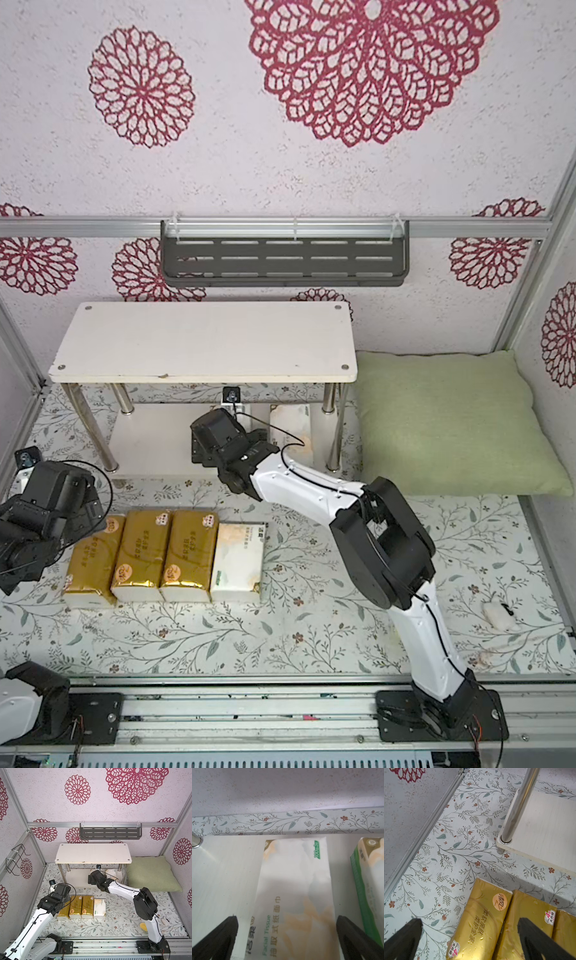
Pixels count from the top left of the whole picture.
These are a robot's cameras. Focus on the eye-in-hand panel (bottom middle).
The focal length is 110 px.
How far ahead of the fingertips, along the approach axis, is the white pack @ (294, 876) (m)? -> That'd be 0.043 m.
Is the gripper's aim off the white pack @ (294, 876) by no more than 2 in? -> yes
